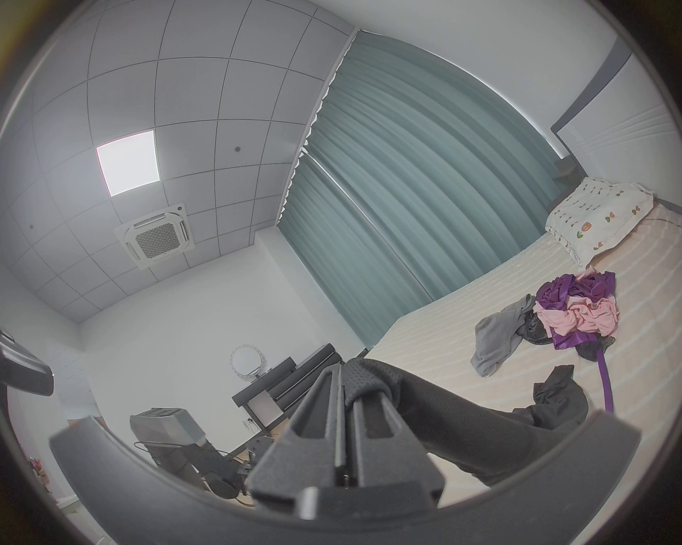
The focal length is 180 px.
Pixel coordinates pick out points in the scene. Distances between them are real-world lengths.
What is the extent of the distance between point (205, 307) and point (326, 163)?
287.3 cm

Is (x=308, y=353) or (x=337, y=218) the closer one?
(x=337, y=218)

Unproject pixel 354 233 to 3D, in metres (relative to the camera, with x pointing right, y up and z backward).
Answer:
(0.178, 0.493, -2.258)

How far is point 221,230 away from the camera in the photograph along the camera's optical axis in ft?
8.447

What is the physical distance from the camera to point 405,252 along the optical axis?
6.200 ft

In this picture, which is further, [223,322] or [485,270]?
[223,322]

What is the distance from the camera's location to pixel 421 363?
0.800m

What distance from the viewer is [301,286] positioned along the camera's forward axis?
3.115 meters

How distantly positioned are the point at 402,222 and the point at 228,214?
2430mm

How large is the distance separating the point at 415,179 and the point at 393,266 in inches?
37.95

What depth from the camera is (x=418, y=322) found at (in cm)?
134.0

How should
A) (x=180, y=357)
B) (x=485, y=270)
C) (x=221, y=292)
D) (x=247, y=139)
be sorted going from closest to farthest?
(x=485, y=270) < (x=247, y=139) < (x=180, y=357) < (x=221, y=292)

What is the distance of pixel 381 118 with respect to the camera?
1434 mm

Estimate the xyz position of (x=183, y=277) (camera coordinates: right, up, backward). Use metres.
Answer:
(-2.750, -0.088, -2.619)

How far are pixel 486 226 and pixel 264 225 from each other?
11.057 feet

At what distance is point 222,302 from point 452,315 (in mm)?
3208

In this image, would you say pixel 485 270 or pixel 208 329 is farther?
pixel 208 329

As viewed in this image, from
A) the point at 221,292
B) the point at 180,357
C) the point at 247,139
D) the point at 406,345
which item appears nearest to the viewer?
the point at 406,345

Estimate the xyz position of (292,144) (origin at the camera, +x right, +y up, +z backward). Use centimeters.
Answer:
(-64.3, 173.1, -213.9)

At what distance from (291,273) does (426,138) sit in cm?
272.7

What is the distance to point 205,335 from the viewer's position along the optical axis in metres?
2.402

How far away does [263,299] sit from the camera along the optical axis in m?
3.066

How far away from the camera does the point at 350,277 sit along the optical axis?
8.636ft
